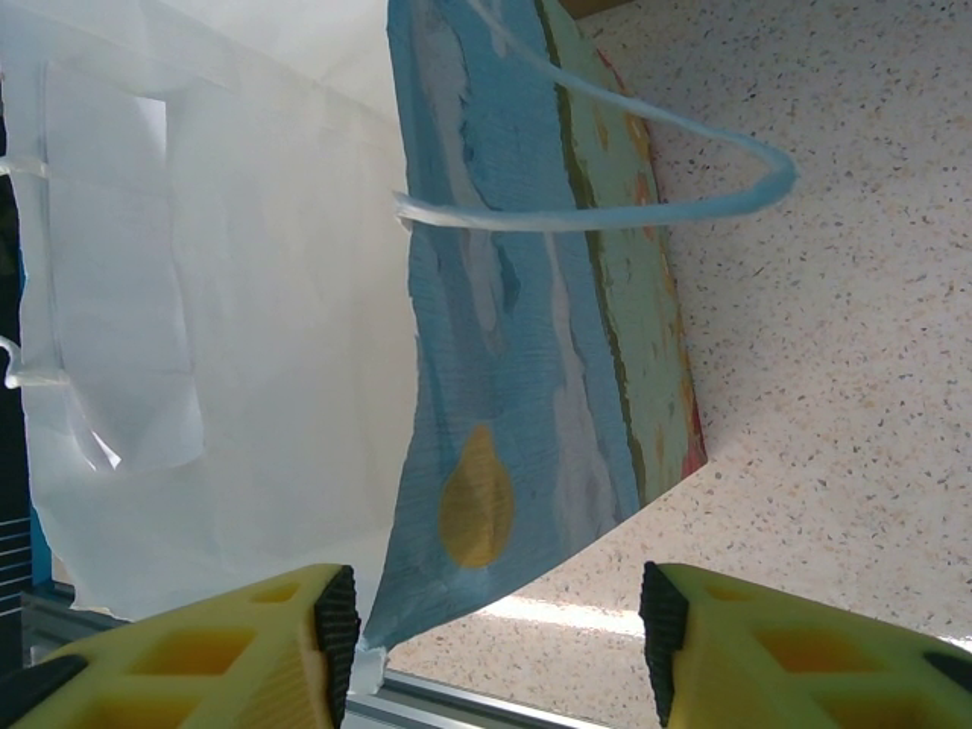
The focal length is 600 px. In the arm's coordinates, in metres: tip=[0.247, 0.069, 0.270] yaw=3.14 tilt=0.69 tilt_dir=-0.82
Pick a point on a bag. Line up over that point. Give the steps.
Bag: pixel (265, 424)
Spot straight below the gripper: (735, 443)
Offset right in the picture ~ -0.142 m
Offset up in the picture ~ 0.019 m
Picture right, in the arm's axes = (cos(yaw), sin(yaw)) = (cos(3.14), sin(3.14)) = (-1.000, 0.002)
Picture up, in the arm's axes = (-sin(yaw), cos(yaw)) = (-0.002, -1.000)
Move = offset right * picture right + offset up * picture up = -0.142 * (-1.000, 0.002) + 0.019 * (-0.002, -1.000) = (0.142, -0.019) m
New position = tip + move = (0.247, 0.069) + (0.142, -0.019) = (0.389, 0.050) m
Length of the move = sqrt(0.142**2 + (-0.019)**2) = 0.143 m
Lined up already (within 0.02 m)? 0.143 >= 0.02, so no
